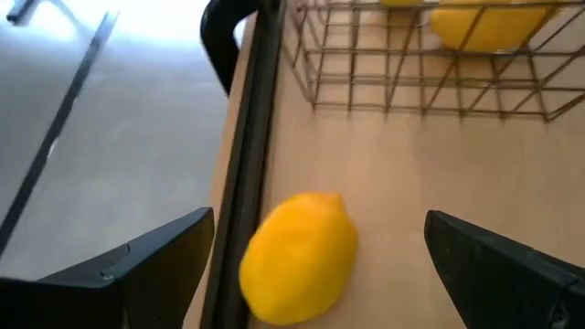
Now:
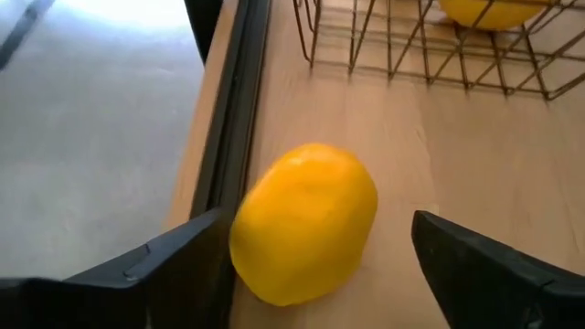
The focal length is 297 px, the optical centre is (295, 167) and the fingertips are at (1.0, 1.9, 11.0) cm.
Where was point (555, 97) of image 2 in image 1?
[554, 117]
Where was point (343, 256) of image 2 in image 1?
[327, 285]
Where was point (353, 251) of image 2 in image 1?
[337, 279]
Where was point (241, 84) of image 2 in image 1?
[252, 135]
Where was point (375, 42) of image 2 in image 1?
[373, 78]
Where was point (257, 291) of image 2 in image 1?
[260, 314]
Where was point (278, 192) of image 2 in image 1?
[273, 237]
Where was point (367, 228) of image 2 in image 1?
[352, 261]
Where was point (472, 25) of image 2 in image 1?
[459, 48]
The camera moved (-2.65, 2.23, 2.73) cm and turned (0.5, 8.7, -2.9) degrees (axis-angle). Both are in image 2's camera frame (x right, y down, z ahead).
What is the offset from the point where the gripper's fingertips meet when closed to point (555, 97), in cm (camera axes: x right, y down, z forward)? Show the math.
In image 1: (554, 117)
Lens distortion: small
Corrected for the turn = (554, 117) rotated by (-0.5, -8.7, 2.9) degrees = (485, 136)
Shift in x = 485 - 555 = -70 px
Pixels from centre = 485 - 295 = 190 px
Depth = (focal length * move right - pixels from centre * move ahead) / shift = (297 * (-2.65) - 190 * 2.73) / (-70) = (-787.05 - 518.7) / (-70) = -1305.75 / (-70) = 18.7 cm
Right of the camera ≈ 16.6 cm
Down from the camera ≈ -4.5 cm
From the fingertips = (right, down, depth) - fingertips = (16.6, -4.5, 18.7) - (1.0, 1.9, 11.0) = (15.6, -6.4, 7.7) cm
Is that point where the fingertips would close? no
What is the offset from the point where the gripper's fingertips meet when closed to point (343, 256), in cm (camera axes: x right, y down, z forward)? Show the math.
In image 1: (327, 285)
Lens distortion: small
Corrected for the turn = (327, 285) rotated by (-0.5, -8.7, 2.9) degrees = (276, 288)
Shift in x = 276 - 343 = -67 px
Pixels from centre = 276 - 295 = -19 px
Depth = (focal length * move right - pixels from centre * move ahead) / shift = (297 * (-2.65) - (-19) * 2.73) / (-67) = (-787.05 - (-51.87)) / (-67) = -735.18 / (-67) = 11.0 cm
Right of the camera = (x - centre x) * depth / focal length = (343 - 295) * 11.0 / 297 = 1.8 cm
Down from the camera = (y - centre y) * depth / focal length = (256 - 167) * 11.0 / 297 = 3.3 cm
From the fingertips = (right, down, depth) - fingertips = (1.8, 3.3, 11.0) - (1.0, 1.9, 11.0) = (0.8, 1.4, 0.0) cm
Is that point where the fingertips would close? maybe
